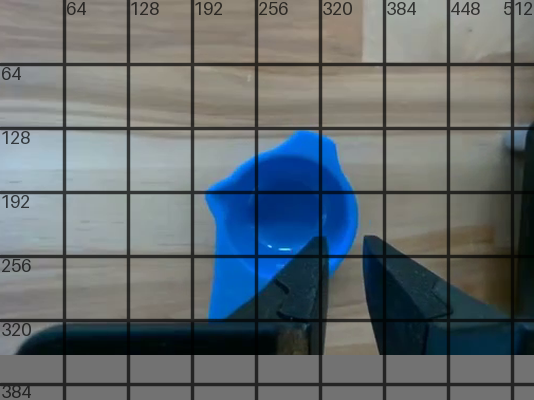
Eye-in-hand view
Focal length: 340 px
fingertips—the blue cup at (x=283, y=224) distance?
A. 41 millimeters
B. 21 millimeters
A.
